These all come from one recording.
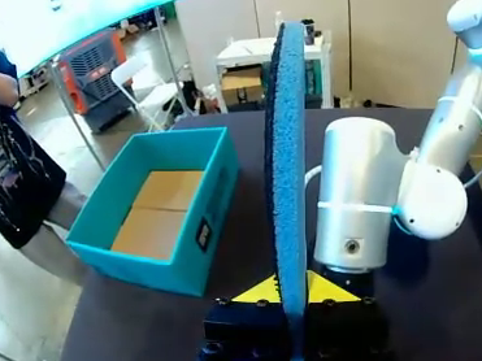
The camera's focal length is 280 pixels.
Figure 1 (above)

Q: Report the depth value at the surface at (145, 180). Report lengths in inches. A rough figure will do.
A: 32
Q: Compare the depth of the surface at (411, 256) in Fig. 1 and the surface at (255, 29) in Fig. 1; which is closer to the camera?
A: surface at (411, 256) in Fig. 1
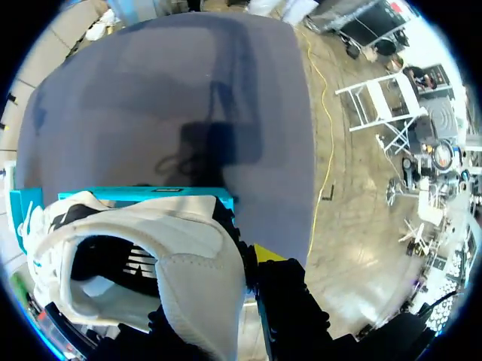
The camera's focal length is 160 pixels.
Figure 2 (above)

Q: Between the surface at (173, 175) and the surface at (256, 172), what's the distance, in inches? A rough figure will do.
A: 7
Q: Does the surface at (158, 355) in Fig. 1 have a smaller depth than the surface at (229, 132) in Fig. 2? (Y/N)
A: N
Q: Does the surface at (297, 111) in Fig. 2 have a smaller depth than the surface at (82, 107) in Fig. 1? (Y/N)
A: Y
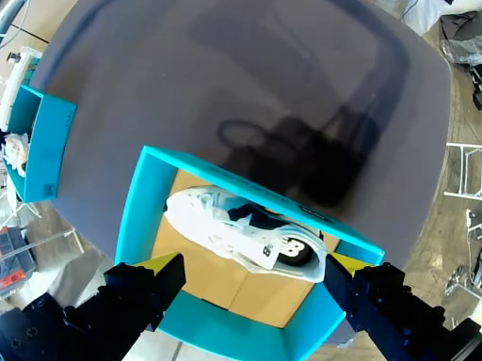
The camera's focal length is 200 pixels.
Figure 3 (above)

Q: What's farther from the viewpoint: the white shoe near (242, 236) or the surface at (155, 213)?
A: surface at (155, 213)
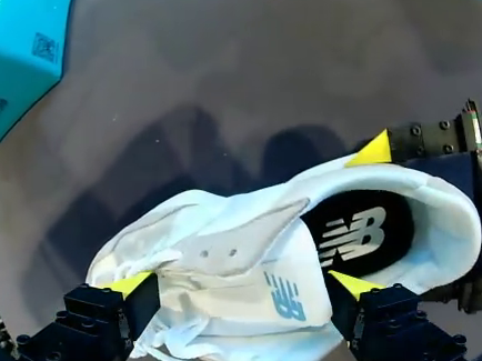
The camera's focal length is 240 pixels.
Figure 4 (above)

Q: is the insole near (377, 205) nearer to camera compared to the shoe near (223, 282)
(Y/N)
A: N
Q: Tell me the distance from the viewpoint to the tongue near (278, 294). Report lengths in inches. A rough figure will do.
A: 4
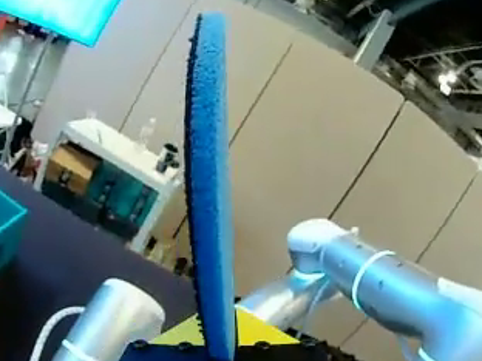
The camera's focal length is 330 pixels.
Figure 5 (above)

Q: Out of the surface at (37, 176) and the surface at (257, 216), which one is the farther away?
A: surface at (257, 216)
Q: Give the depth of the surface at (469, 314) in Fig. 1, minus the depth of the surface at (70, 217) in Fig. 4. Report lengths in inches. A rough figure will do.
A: 4
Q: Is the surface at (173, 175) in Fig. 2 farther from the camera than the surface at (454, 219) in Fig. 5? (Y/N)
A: N
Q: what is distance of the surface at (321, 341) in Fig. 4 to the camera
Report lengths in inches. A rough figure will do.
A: 4
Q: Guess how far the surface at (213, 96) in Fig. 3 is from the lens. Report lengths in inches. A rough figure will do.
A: 15
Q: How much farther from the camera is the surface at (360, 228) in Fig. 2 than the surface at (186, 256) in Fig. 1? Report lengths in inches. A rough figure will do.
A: 37
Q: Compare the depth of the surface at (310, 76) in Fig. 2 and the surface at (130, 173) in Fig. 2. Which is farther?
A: surface at (310, 76) in Fig. 2
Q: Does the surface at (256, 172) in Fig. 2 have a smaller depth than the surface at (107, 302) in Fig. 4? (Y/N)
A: N
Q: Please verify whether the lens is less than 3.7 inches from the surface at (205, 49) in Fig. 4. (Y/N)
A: N
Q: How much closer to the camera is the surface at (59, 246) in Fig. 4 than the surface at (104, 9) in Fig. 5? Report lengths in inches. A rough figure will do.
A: 38
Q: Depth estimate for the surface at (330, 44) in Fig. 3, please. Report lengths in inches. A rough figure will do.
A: 13
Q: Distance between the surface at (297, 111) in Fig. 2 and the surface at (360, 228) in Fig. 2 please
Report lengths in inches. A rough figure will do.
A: 69
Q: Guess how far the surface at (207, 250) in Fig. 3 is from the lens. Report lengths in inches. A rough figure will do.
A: 15
